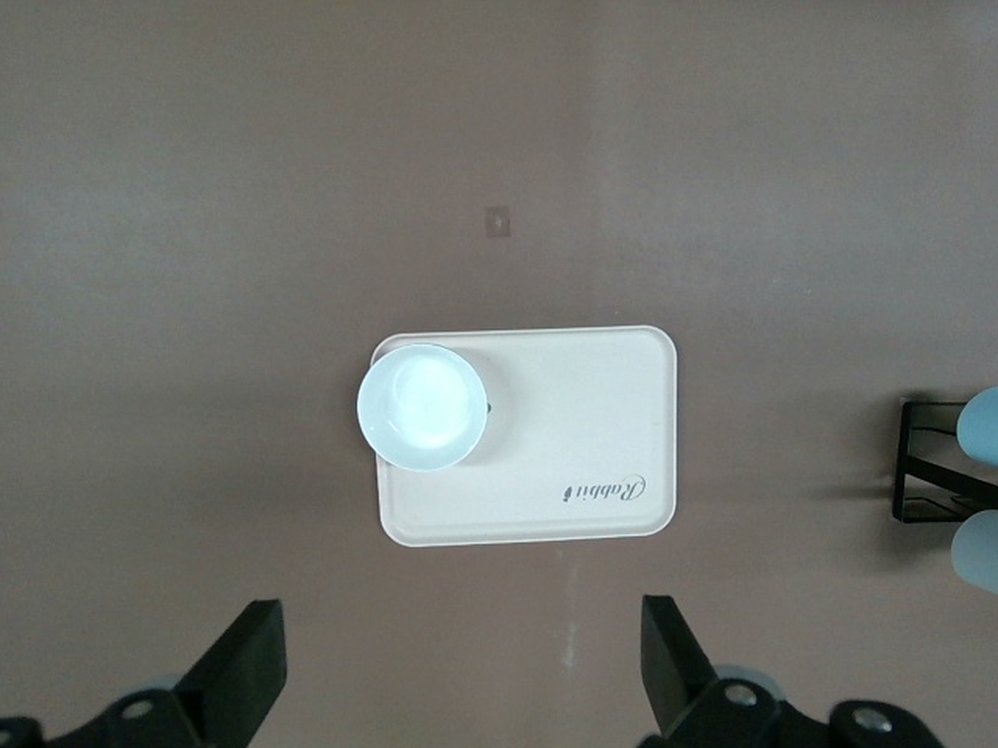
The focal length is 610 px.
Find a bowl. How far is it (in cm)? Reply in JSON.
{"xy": [420, 410], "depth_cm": 59.3}
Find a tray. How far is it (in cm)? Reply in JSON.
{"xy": [593, 423], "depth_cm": 62.1}
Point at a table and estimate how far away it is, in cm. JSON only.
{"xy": [460, 655], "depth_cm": 65.0}
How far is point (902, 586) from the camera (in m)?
0.66
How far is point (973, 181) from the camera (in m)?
0.61
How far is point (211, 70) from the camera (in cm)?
56.2
